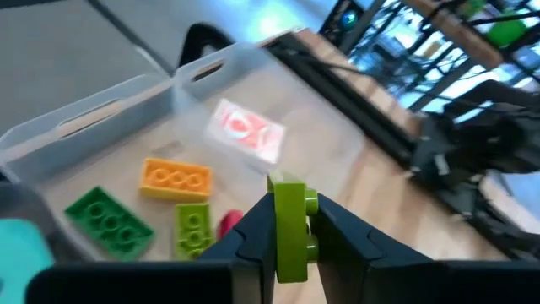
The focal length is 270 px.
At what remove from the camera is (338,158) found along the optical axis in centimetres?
41.9

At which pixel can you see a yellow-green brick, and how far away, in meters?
[289,227], 0.086 meters

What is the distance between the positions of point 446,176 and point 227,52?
1.276ft

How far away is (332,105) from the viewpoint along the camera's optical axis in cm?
48.6

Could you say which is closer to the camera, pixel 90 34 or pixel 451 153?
pixel 451 153

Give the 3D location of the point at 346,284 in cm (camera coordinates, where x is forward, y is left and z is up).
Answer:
(6.6, -1.8, -3.2)

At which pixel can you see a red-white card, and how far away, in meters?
[245,131], 0.335 meters

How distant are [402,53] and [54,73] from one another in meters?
2.504

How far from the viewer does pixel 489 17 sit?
4.592 feet

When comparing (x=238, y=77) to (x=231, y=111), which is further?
(x=238, y=77)

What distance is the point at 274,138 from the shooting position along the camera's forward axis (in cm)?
34.8

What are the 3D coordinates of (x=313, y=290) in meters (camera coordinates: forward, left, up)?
(0.286, -0.044, -0.142)

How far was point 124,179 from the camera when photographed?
0.869ft

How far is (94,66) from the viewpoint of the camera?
4.532 feet

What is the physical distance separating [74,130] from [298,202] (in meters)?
0.219

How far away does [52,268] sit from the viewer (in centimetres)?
3.5

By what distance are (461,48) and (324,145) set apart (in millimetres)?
1394

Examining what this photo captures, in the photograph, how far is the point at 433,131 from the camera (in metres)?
0.524

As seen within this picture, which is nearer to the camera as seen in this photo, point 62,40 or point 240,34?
point 62,40
